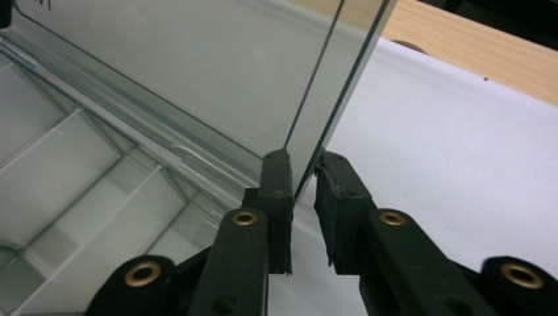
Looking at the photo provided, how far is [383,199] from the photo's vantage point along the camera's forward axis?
148mm

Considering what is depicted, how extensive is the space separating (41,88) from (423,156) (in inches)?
8.21

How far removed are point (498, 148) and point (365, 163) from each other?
0.257 feet

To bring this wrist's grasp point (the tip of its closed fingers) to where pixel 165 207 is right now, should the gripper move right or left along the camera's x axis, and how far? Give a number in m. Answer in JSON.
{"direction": "left", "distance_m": 0.059}

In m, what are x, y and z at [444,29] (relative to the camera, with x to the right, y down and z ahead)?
(0.145, -0.112, 0.248)

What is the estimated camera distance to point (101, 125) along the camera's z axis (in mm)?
133

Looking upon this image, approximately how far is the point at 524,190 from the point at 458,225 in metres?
0.045

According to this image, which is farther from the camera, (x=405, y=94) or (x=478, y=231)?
(x=405, y=94)

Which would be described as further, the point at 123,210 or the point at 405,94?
the point at 405,94

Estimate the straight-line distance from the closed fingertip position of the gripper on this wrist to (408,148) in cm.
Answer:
8.3

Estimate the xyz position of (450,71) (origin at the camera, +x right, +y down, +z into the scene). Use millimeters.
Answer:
(114, -57, 188)

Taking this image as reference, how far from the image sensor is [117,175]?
0.499ft

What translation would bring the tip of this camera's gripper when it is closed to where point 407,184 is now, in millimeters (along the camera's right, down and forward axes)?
(60, 8, 40)

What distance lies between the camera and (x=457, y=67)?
0.623ft

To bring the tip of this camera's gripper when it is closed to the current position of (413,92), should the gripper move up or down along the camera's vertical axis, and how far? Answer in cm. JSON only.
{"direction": "up", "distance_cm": 4.8}

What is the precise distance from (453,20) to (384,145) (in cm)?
17.5

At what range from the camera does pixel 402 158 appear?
0.159 m

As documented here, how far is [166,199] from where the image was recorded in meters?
0.124

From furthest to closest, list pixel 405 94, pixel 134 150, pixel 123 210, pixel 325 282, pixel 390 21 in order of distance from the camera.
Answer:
1. pixel 390 21
2. pixel 405 94
3. pixel 134 150
4. pixel 325 282
5. pixel 123 210

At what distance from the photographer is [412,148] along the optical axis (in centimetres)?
16.3

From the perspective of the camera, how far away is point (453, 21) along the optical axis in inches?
9.96

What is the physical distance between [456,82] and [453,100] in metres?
0.016

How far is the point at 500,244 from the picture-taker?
0.138m

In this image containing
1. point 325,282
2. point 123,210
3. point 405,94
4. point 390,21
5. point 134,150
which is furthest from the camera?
point 390,21

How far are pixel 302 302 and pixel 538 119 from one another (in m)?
0.176

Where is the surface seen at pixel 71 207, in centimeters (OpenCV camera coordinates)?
(-10.5, 2.5, 14.4)

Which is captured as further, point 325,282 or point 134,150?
point 134,150
